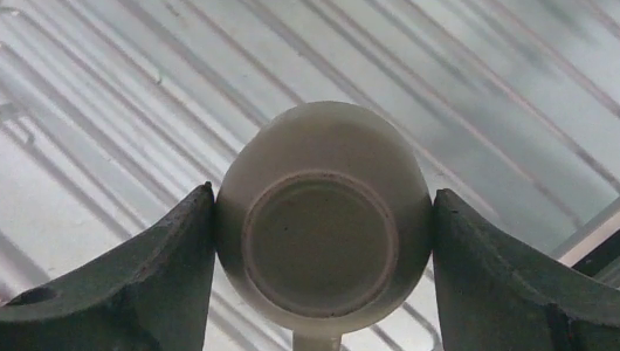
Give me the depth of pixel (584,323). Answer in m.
roughly 0.060 metres
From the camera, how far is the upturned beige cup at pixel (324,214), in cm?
roughly 12.2 centimetres
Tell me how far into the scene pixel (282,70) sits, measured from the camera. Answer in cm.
roughly 29.5 centimetres
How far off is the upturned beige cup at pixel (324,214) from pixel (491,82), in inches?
roughly 7.0 inches
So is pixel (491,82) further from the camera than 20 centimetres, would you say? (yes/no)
yes
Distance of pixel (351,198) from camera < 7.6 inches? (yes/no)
yes
